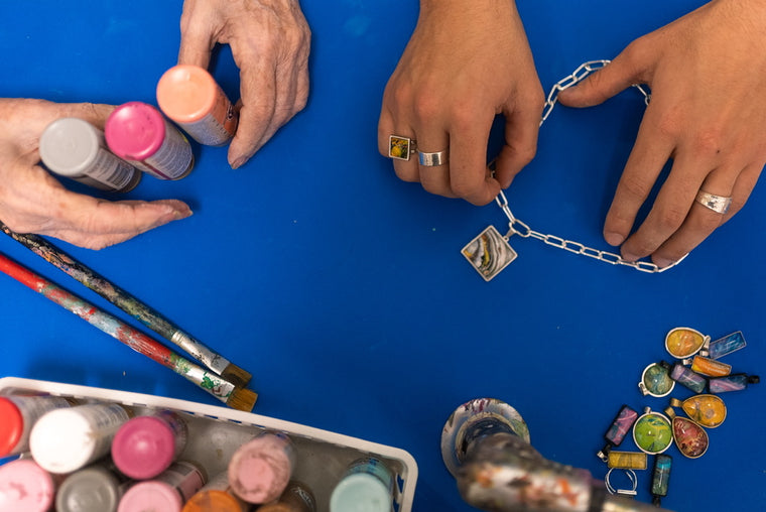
(1) How far is the paint bottle at <85, 156> to the pendant charm at <703, 409> (millimeters)? A rough figure will do. Answer in JSON.
Solution: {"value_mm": 427}
(2) How far is the orange paint bottle at <197, 104> to the bottle cap at <143, 448> (millimeters)? A rough figure will do. Answer in JSON.
Solution: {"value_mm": 203}
(3) How far is the spot at <548, 311> to the spot at <657, 272> (millimeters)? A rough figure will do. Answer in JSON.
Solution: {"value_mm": 79}
(4) How far is the spot at <321, 37> to the spot at <439, 308> (millimeters)? A rough figure will do. Answer in JSON.
Solution: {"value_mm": 215}
(5) What distance is the pendant charm at <703, 409> from the camera at (millimeters)? A rough figure will do. Answer in JSON.
Solution: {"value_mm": 381}
(6) which is deeper the spot at <657, 272> or the bottle cap at <143, 448>
Answer in JSON.
Solution: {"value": "spot at <657, 272>"}
(7) distance from camera to the paint bottle at <85, 156> (millimeters)? A rough figure will do. Answer in JSON.
Solution: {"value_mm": 346}
(8) Check: the orange paint bottle at <197, 104> nearer than 500 mm to camera? Answer in JSON.
Solution: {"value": true}
